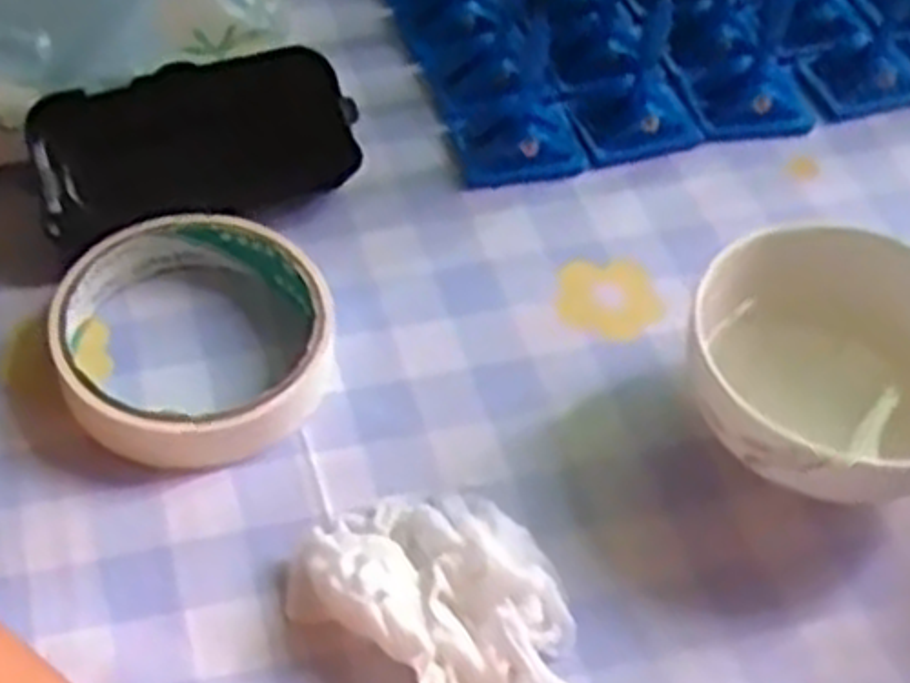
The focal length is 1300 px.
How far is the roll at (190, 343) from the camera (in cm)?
41.2
